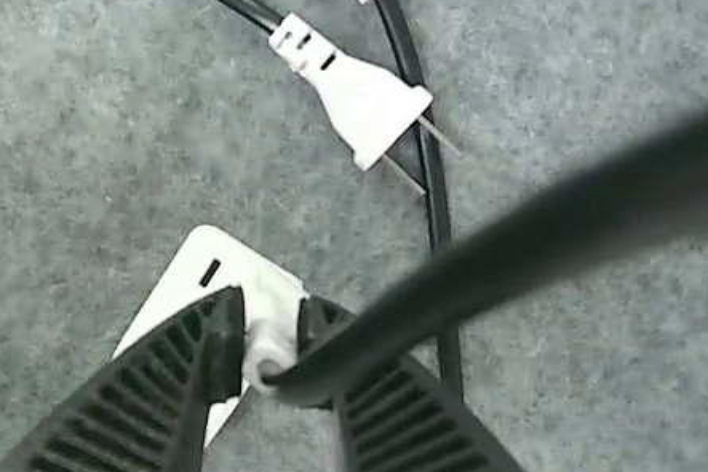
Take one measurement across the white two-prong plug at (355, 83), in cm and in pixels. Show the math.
True span ≈ 3.8 cm
Edge pixels: (297, 16), (400, 136)
Span in pixels = sqrt((400 - 297)^2 + (136 - 16)^2) = 158 px
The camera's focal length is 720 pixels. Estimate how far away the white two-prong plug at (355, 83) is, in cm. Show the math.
Depth = focal length * true span / span in pixels = 720 * 3.8 / 158 = 17.3 cm
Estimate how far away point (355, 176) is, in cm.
18.9
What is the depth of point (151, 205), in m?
0.188
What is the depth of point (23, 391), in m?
0.185
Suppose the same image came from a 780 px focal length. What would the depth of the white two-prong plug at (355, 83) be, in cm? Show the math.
Depth = focal length * true span / span in pixels = 780 * 3.8 / 158 = 18.8 cm
